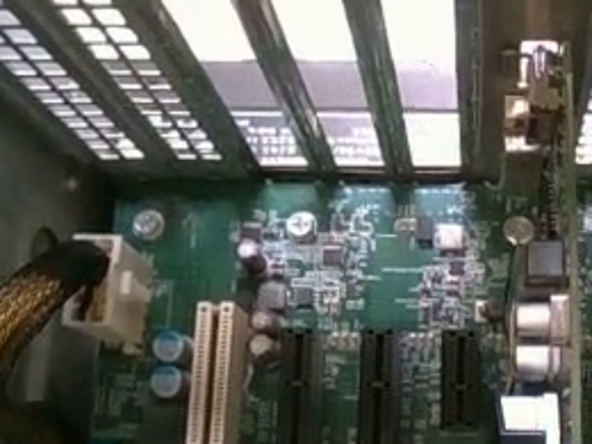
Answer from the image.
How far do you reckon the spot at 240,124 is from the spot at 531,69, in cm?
Approximately 7.3 cm.

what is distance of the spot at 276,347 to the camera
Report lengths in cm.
Approximately 23.1 cm.

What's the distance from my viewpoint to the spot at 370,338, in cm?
Approximately 22.9 cm.

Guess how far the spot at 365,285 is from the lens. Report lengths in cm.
Approximately 23.8 cm.

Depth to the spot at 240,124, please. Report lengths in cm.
Approximately 22.4 cm.

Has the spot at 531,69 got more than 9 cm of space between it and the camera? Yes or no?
Yes.

